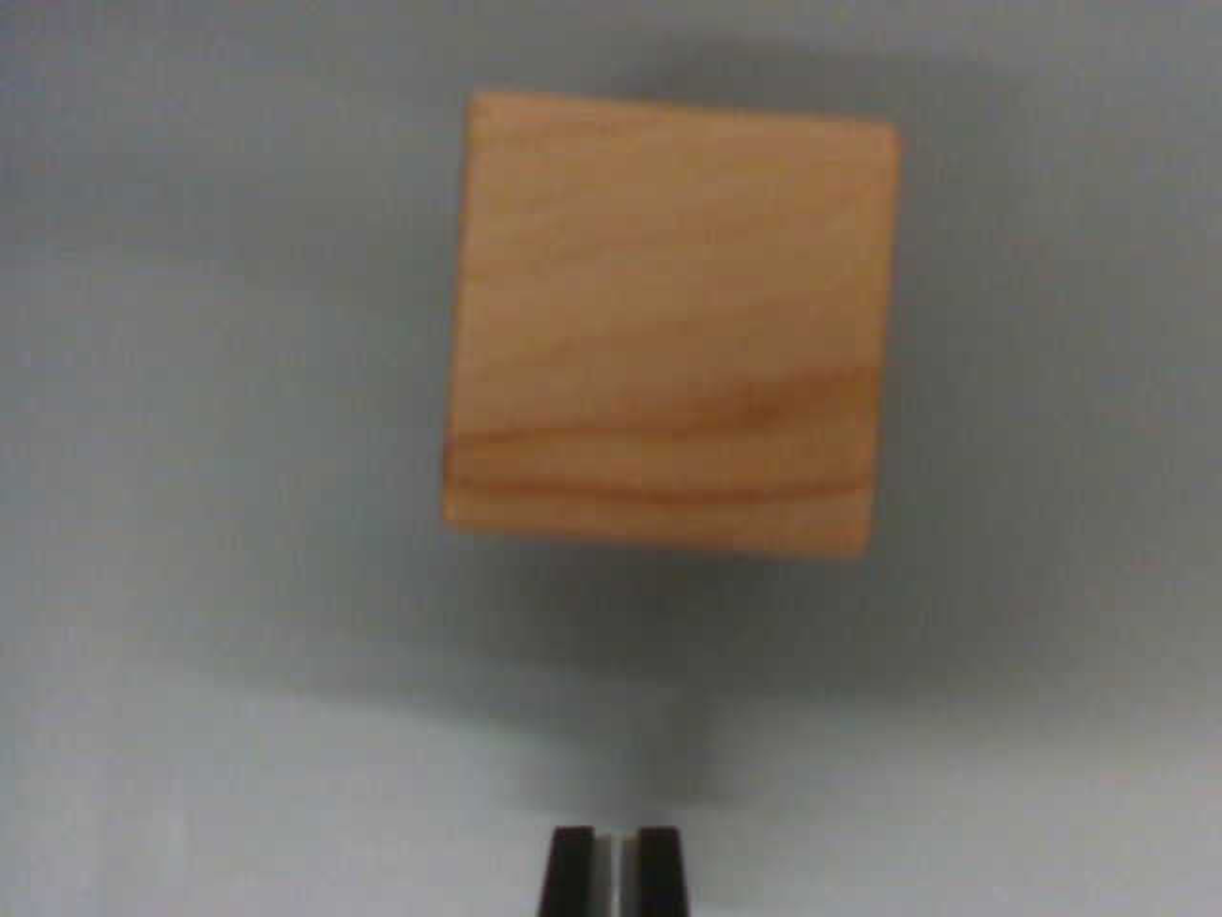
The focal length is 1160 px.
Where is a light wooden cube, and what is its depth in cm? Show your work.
Location: (676, 268)
Endpoints: (651, 544), (686, 108)
Apparent span = sqrt((686 - 651)^2 + (544 - 108)^2) = 437 px
True span ≈ 4.4 cm
Depth = focal length * true span / apparent span = 1160 * 4.4 / 437 = 11.7 cm
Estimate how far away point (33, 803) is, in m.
0.16
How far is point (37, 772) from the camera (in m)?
0.16
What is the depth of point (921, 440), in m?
0.16
